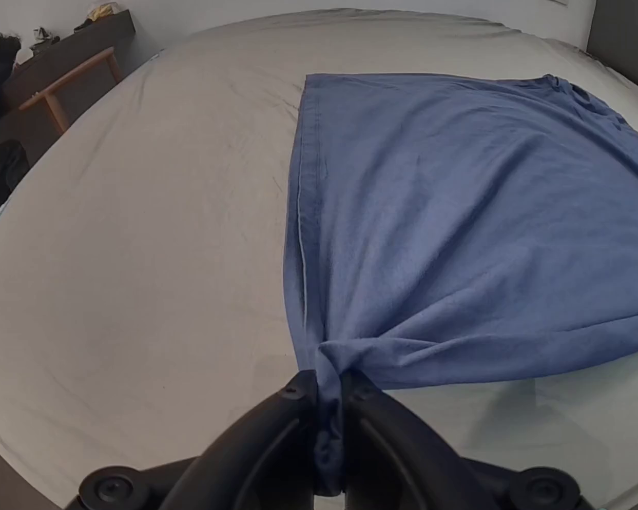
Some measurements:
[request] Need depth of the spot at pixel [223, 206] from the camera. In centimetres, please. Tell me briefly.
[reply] Its depth is about 27.0 centimeters.
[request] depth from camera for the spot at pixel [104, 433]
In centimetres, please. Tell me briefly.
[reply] Around 15.2 centimeters.
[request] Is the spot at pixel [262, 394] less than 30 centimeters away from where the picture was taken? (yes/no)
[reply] Yes.
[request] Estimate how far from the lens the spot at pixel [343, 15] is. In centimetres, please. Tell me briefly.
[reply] Somewhere near 84.6 centimeters.
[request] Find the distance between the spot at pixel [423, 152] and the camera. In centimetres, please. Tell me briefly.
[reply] Close to 28.2 centimeters.
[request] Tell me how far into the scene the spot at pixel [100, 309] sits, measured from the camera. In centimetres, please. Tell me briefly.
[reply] About 21.4 centimeters from the camera.
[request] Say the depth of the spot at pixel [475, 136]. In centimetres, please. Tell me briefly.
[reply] I'd estimate 29.4 centimeters.
